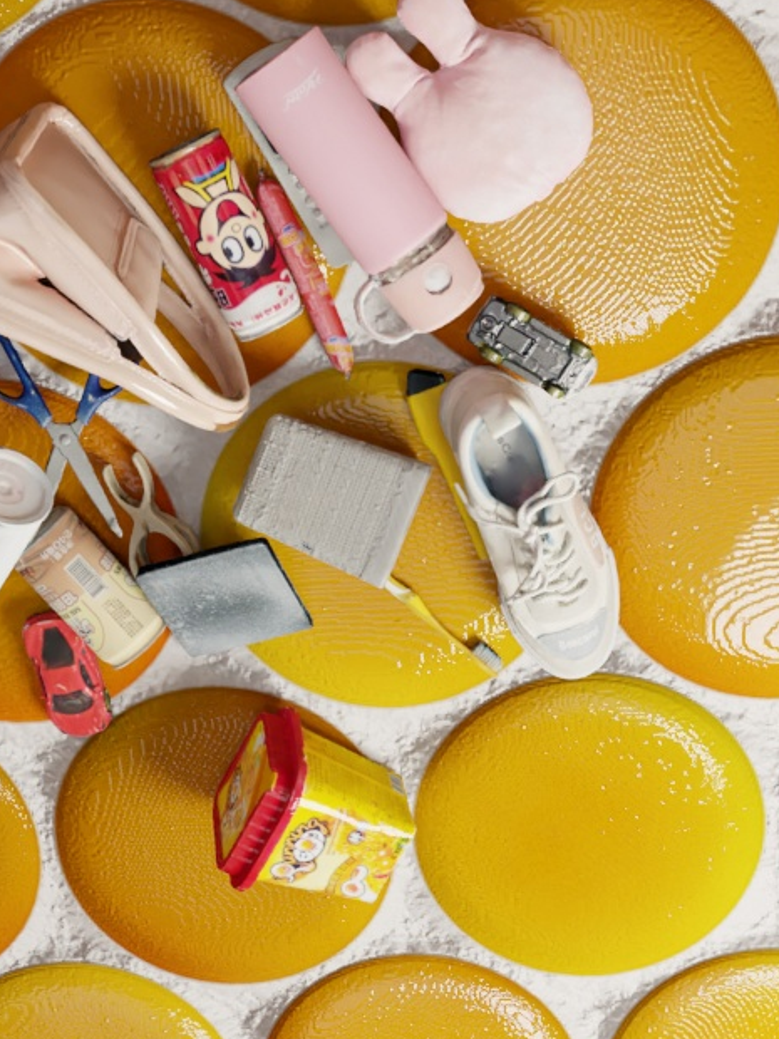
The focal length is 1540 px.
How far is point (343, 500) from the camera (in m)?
1.011
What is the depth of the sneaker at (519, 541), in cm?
105.3
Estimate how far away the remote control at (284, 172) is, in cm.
101.5
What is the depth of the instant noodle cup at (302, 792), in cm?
114.8
